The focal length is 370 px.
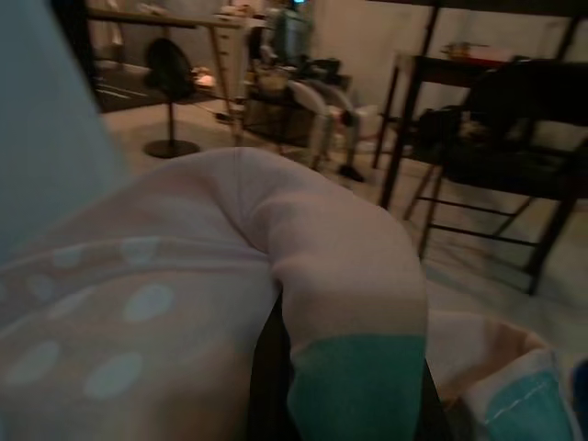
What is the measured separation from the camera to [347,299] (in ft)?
0.206

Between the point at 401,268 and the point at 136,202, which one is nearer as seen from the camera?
the point at 401,268

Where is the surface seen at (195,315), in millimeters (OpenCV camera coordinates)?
(-26, 26, 96)

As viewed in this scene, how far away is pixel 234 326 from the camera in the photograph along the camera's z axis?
0.306 feet

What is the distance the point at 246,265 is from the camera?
0.356 ft

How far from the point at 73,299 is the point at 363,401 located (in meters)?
0.093

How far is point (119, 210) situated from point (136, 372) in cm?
5.9

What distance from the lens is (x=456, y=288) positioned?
109.1 centimetres

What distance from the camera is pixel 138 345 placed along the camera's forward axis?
0.091 m

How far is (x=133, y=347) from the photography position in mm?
90

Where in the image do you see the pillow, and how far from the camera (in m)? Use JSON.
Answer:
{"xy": [339, 302], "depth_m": 0.063}

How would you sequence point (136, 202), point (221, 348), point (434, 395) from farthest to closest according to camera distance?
point (136, 202)
point (221, 348)
point (434, 395)

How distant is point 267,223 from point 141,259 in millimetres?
46

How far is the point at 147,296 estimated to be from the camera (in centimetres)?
10.5

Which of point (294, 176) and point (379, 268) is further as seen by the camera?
point (294, 176)

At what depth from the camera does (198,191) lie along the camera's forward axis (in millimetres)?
119

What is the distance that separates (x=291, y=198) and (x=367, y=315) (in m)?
0.042

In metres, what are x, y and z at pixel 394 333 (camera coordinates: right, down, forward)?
(0.016, 0.019, 0.061)
